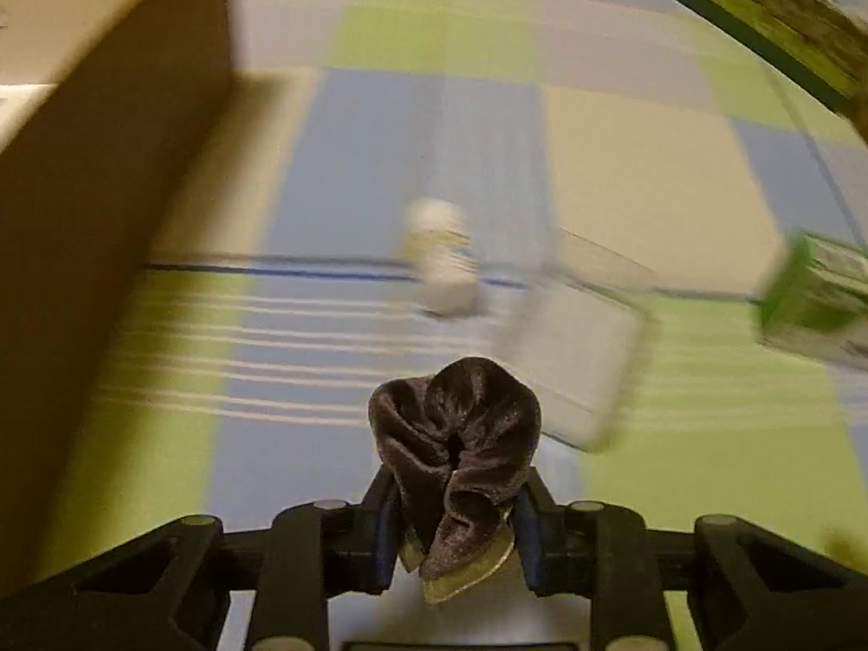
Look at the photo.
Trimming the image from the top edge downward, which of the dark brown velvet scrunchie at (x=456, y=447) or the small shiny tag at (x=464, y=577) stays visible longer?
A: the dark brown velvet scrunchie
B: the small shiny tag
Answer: B
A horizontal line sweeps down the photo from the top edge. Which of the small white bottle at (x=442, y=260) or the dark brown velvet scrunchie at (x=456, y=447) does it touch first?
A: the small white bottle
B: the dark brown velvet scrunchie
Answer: A
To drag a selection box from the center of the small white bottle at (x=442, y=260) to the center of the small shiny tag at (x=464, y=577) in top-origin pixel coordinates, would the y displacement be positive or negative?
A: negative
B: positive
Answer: B
